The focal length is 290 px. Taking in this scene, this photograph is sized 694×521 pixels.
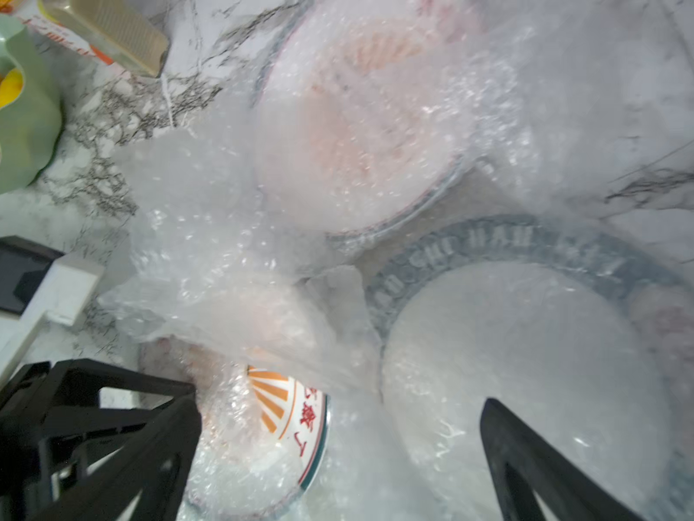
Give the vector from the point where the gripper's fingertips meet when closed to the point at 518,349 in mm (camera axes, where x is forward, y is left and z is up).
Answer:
(70, -97, 3)

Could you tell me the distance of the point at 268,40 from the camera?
26.1cm

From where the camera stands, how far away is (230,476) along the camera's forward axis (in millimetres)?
217

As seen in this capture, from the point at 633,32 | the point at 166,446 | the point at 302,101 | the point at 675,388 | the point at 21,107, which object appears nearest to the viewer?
the point at 166,446

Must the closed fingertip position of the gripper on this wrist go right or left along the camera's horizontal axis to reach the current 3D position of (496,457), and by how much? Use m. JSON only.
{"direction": "right", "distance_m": 0.047}

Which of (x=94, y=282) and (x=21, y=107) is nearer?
(x=94, y=282)

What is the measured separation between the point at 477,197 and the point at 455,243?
0.03m

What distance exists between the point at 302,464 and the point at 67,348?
0.949ft

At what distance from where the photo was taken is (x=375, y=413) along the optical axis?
189mm

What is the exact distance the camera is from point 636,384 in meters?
0.15

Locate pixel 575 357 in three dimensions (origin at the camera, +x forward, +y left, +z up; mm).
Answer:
(157, -120, -47)

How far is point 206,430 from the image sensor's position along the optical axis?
229 millimetres

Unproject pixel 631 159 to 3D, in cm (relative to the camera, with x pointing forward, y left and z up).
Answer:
(15.9, -15.3, 5.1)

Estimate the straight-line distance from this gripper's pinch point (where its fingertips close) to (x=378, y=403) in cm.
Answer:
10.2

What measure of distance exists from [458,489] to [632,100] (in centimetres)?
22.3

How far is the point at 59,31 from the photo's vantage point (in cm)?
27.7

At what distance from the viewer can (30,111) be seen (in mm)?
306

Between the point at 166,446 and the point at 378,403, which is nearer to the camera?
the point at 166,446

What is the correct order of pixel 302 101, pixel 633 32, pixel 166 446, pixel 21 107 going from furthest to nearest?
1. pixel 21 107
2. pixel 302 101
3. pixel 633 32
4. pixel 166 446

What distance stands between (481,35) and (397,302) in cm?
17.5

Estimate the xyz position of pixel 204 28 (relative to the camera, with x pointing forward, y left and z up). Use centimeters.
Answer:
(29.4, 14.8, 22.3)

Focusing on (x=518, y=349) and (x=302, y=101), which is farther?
(x=302, y=101)

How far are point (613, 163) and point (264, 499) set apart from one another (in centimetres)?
29.3

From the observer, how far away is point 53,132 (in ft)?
1.12

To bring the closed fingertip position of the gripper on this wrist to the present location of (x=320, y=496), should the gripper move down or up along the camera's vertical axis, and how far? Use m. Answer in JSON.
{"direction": "down", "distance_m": 0.095}

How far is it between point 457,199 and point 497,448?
134mm

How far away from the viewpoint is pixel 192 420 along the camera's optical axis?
9.4 cm
